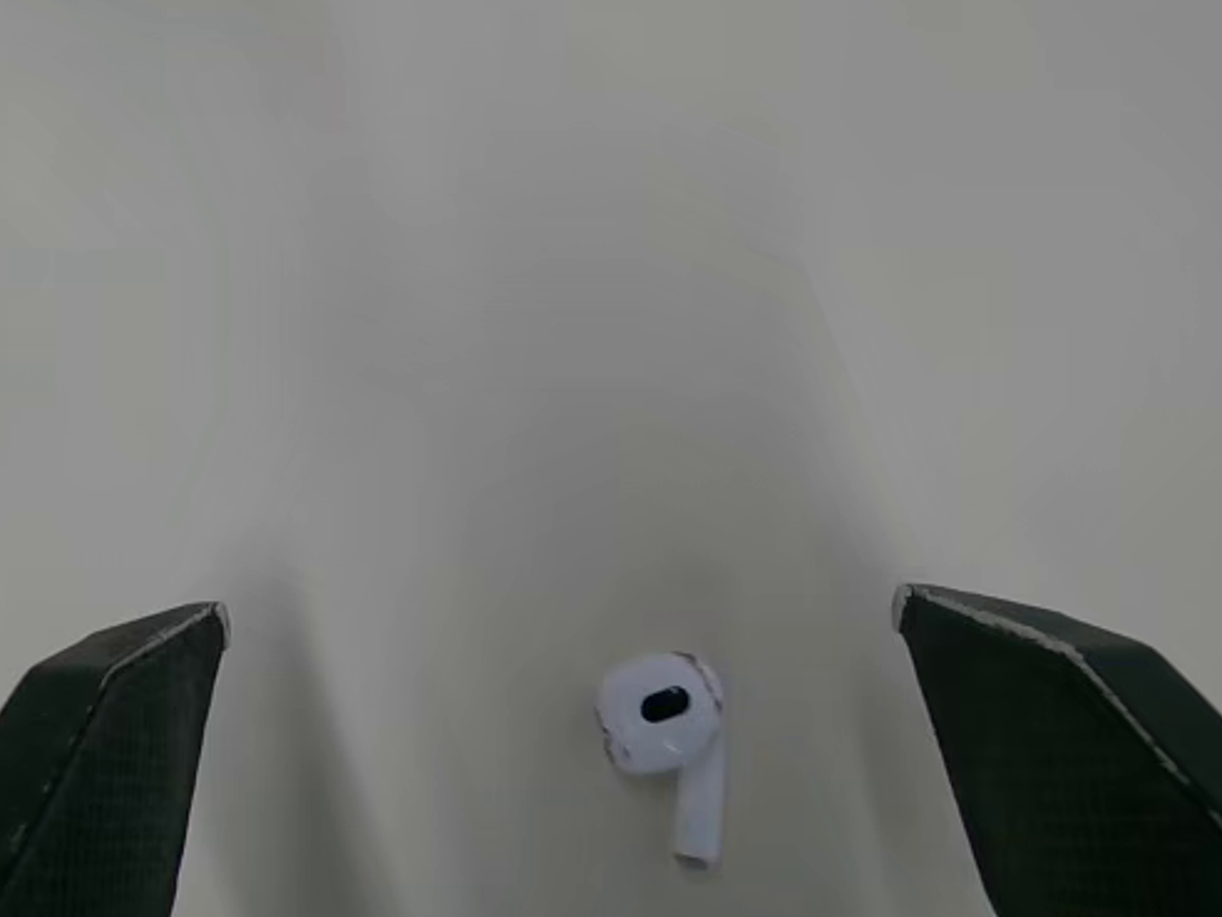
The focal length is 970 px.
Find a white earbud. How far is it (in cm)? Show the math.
Location: (659, 707)
Edge pixels: (618, 765), (724, 758)
Span in the image = sqrt((724 - 618)^2 + (765 - 758)^2) = 106 px
Actual span: about 1.5 cm
Depth = focal length * actual span / span in the image = 970 * 1.5 / 106 = 13.7 cm
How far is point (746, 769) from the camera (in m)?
0.13
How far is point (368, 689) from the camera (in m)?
0.13
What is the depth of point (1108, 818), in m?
0.07
